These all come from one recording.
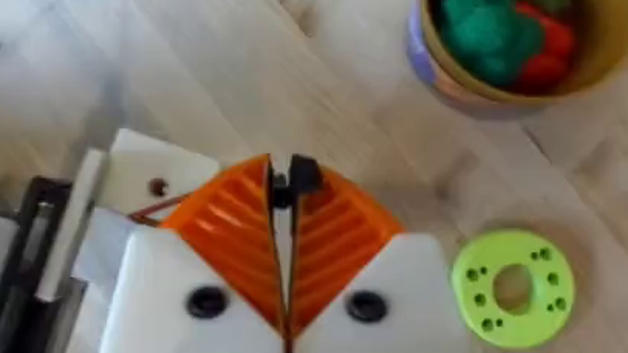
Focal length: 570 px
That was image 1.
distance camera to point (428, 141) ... 45.4 centimeters
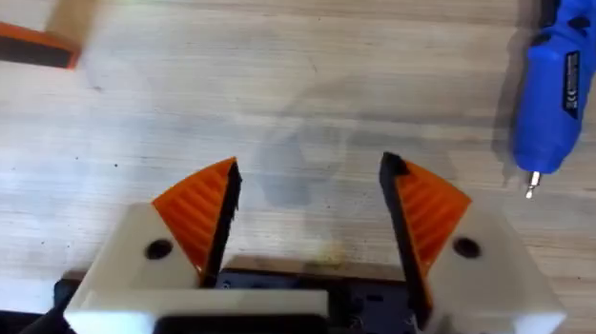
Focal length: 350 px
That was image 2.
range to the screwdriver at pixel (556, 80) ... 27.3 centimeters
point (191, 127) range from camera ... 33.2 centimeters
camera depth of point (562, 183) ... 32.2 centimeters
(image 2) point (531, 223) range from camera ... 32.9 centimeters
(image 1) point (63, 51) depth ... 43.9 centimeters
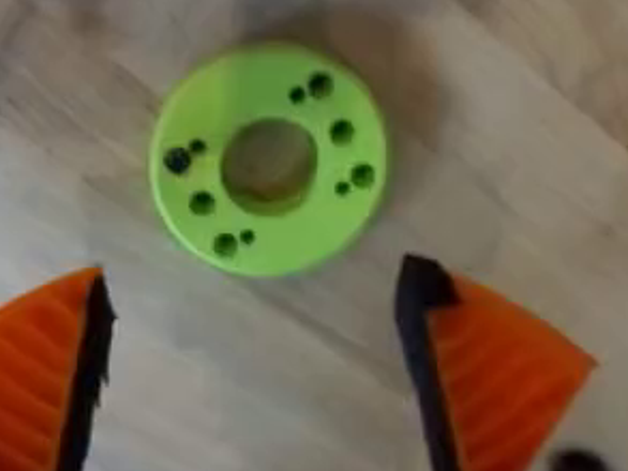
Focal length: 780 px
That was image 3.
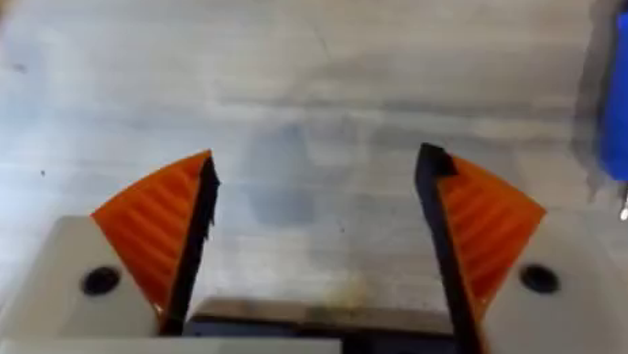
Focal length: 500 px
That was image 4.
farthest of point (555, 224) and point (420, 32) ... point (420, 32)
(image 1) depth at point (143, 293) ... 14.1 centimeters
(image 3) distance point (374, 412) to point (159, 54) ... 18.0 centimeters
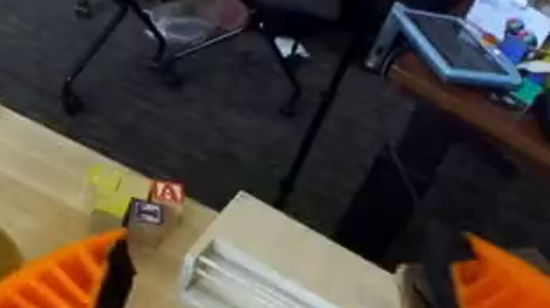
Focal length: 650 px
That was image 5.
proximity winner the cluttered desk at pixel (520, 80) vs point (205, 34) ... the cluttered desk at pixel (520, 80)
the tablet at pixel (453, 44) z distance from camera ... 113.0 centimeters
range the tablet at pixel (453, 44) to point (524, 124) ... 18.4 centimeters
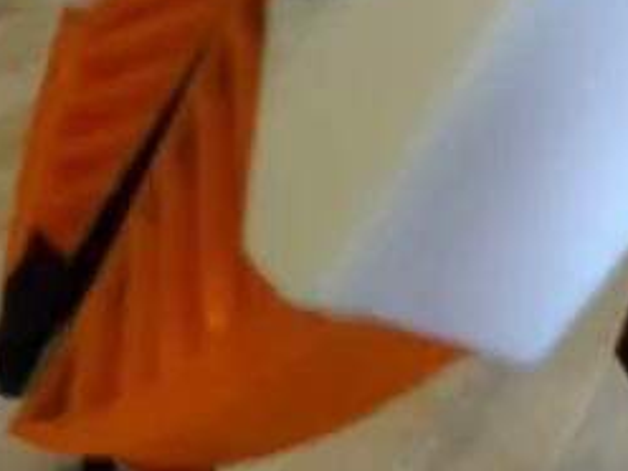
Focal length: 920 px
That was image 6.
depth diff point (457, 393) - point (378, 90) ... 33.2 centimeters
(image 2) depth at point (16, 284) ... 37.1 centimeters
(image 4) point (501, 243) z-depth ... 16.6 centimeters
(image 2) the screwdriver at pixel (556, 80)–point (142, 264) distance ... 31.7 centimeters
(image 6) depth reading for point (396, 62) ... 8.8 centimeters
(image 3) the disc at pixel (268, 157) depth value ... 30.4 centimeters
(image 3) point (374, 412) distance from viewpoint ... 35.2 centimeters
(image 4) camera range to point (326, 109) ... 32.9 centimeters
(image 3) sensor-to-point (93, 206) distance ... 30.3 centimeters
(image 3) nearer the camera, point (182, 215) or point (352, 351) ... point (182, 215)
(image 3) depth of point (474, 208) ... 32.7 centimeters
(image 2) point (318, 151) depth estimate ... 32.9 centimeters
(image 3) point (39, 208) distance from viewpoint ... 30.0 centimeters
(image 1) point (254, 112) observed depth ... 44.6 centimeters
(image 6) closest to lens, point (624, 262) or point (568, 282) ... point (568, 282)
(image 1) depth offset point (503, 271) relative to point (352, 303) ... 31.0 centimeters
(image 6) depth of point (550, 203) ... 9.3 centimeters
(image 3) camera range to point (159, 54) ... 28.9 centimeters
